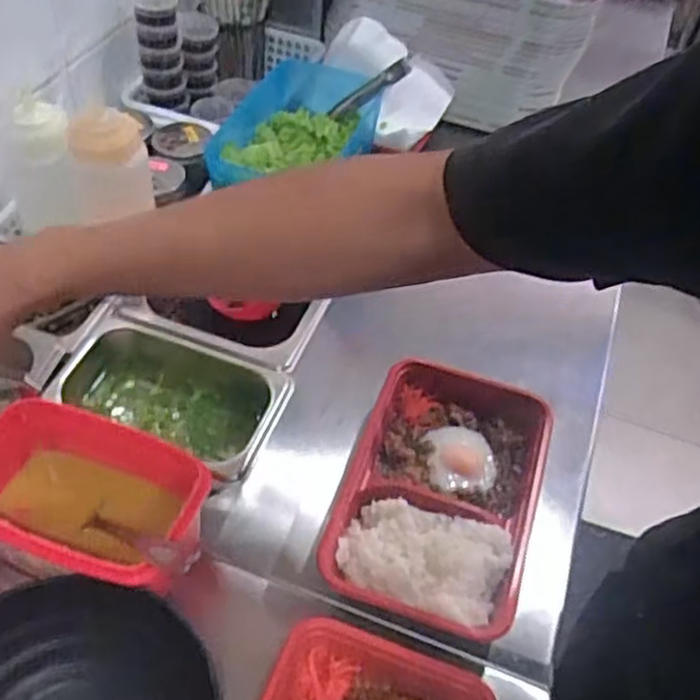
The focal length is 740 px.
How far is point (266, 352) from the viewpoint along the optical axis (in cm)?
61.2

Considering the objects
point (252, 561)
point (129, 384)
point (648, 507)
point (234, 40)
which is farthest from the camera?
point (648, 507)

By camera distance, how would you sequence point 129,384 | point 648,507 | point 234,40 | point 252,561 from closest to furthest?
point 252,561
point 129,384
point 234,40
point 648,507

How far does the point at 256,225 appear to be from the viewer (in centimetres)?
41.6

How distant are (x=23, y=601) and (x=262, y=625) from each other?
22.8 cm

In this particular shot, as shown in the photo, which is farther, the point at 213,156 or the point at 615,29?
the point at 615,29

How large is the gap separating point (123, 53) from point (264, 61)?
0.19 meters

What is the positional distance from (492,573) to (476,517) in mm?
45

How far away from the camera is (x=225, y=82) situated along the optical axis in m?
0.90

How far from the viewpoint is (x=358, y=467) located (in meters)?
0.59

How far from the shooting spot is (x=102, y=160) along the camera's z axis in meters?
0.61

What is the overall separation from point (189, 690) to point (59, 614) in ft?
0.32

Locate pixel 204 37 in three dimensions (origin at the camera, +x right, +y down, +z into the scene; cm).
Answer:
(-16.7, -35.9, 85.3)

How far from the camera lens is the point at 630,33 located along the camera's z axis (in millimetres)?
1311

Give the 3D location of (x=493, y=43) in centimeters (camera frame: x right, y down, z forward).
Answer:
(16.7, -35.7, 86.4)

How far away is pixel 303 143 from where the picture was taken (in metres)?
0.79

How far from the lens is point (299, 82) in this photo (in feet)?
2.69

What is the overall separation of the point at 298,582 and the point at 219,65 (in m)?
0.62

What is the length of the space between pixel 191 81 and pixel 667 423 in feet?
4.09

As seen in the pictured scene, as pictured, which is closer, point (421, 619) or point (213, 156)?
point (421, 619)

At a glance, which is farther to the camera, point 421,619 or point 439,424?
point 439,424

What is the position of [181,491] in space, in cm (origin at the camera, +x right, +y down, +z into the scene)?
(-12.5, 10.5, 55.1)

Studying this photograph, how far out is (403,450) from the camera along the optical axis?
607 millimetres
